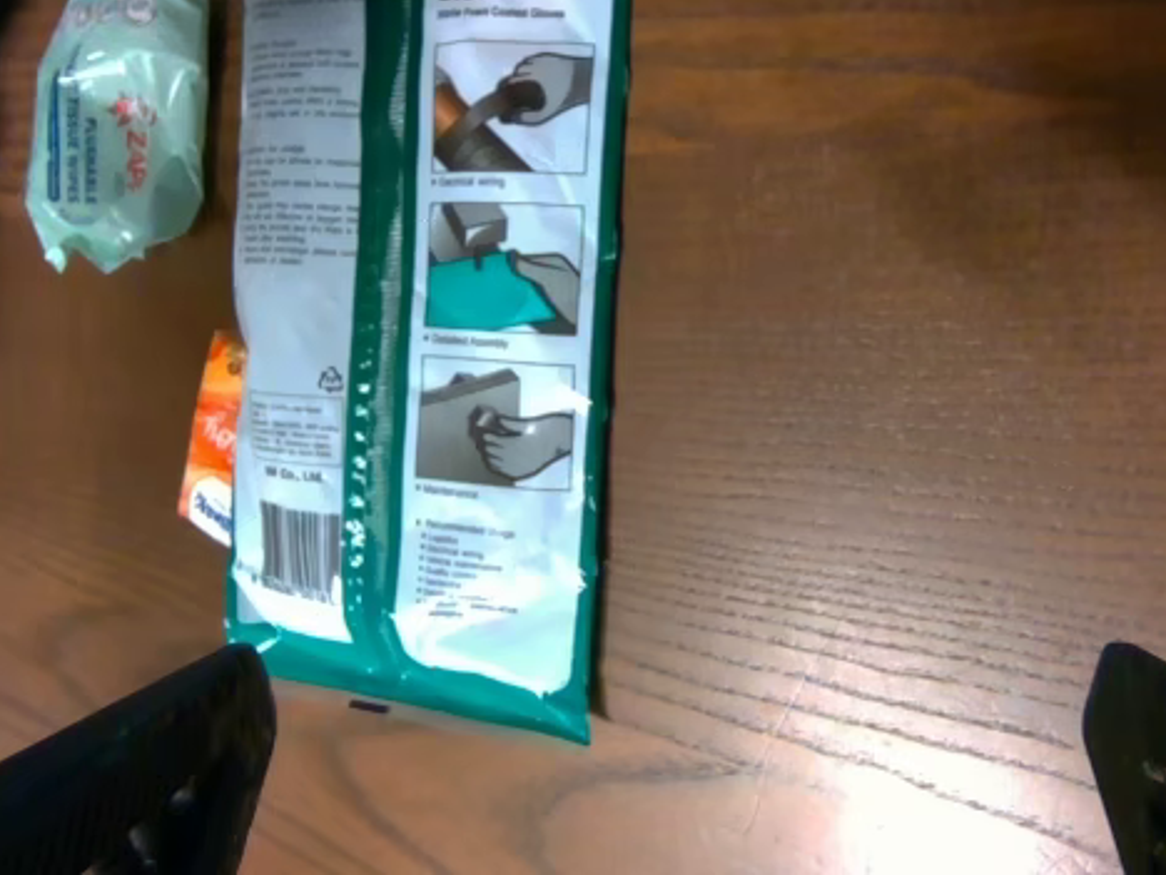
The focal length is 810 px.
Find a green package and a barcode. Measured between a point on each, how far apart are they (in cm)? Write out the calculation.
Green package: pixel (118, 113), depth ≈ 30.9 cm
Barcode: pixel (302, 534), depth ≈ 26.6 cm
Gap across the image ≈ 18.1 cm
Depth gap = 30.9 − 26.6 = 4.3 cm
Total distance = √(gap across the image² + depth gap²) = √(18.1² + 4.3²) = 18.6 cm
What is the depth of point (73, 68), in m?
0.30
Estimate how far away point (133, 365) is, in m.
0.36
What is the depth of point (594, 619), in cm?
25.5
